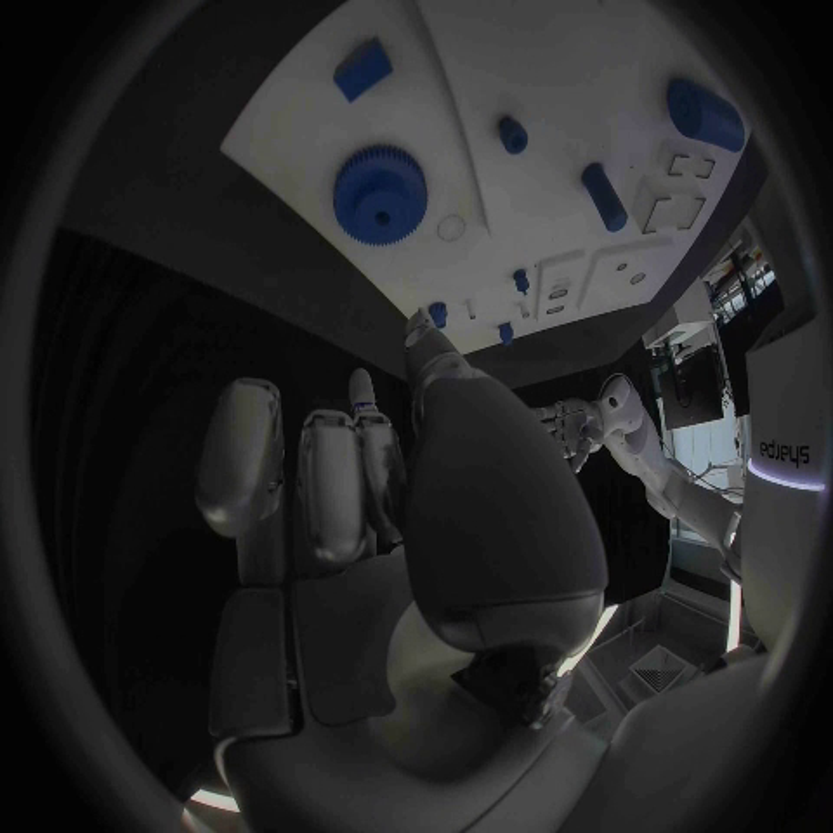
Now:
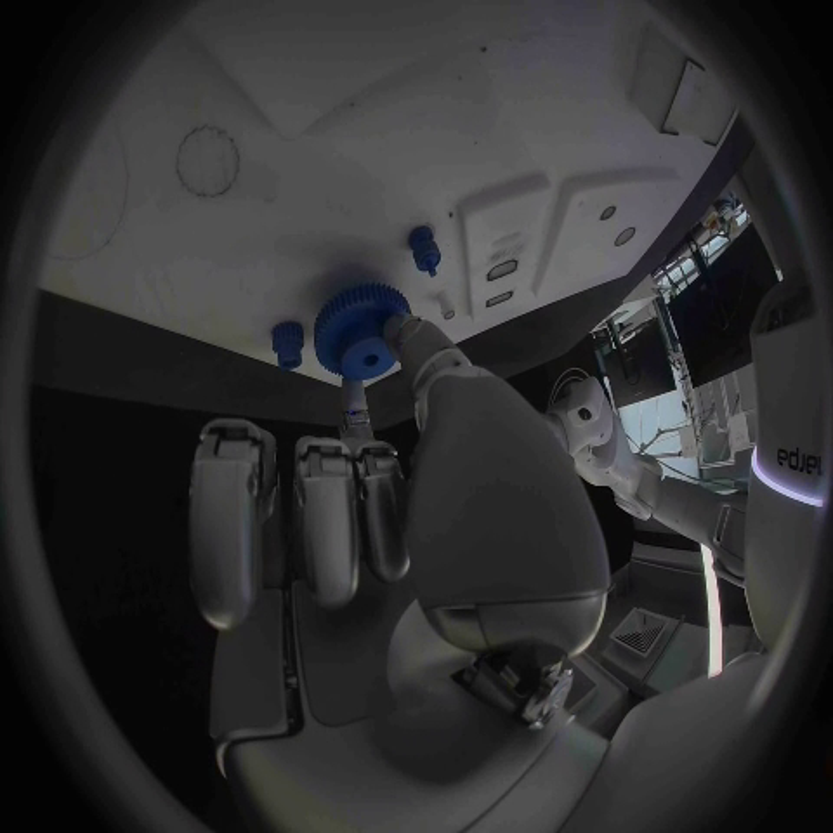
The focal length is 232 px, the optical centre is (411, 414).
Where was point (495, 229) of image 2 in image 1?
[555, 275]
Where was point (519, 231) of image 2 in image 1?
[568, 276]
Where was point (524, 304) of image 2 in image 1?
[571, 315]
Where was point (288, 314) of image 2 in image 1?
[443, 299]
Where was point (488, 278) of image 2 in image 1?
[550, 297]
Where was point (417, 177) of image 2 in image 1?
[523, 251]
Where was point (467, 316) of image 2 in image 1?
[534, 318]
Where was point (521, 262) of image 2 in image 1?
[569, 291]
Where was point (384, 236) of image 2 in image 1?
[502, 272]
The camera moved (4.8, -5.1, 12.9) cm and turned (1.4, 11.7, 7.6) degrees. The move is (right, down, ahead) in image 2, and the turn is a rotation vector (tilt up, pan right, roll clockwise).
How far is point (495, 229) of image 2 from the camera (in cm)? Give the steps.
Match in image 1: (555, 275)
Lens distortion: too large to triangulate
Depth by eye ≈ 11.1 cm
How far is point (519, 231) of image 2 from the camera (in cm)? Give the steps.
Match in image 1: (568, 276)
Lens distortion: too large to triangulate
Depth by eye ≈ 11.6 cm
